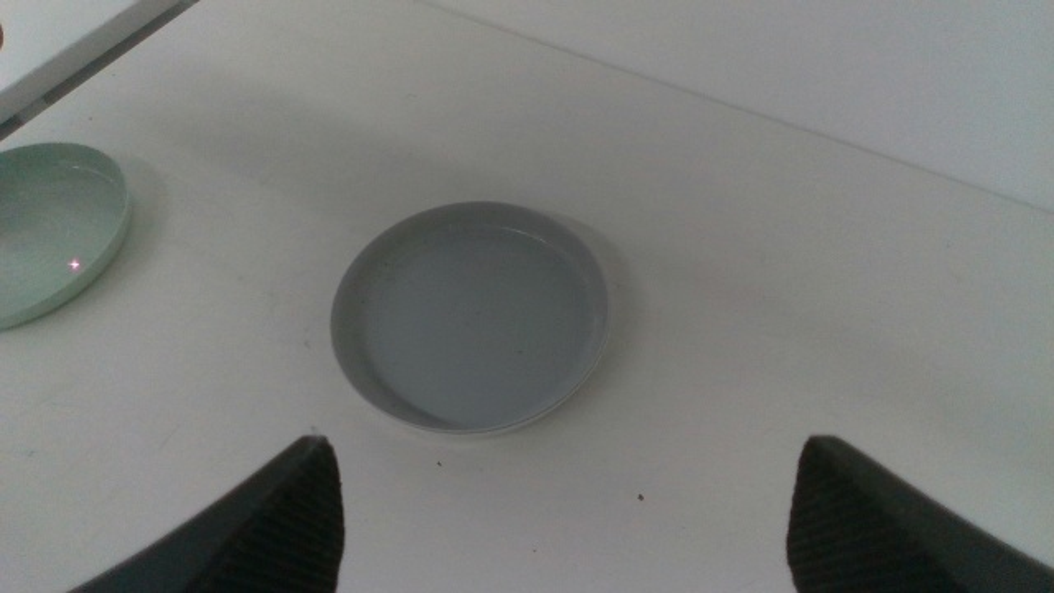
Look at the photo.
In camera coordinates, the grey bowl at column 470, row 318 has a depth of 51 centimetres.
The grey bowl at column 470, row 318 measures 18 centimetres across.
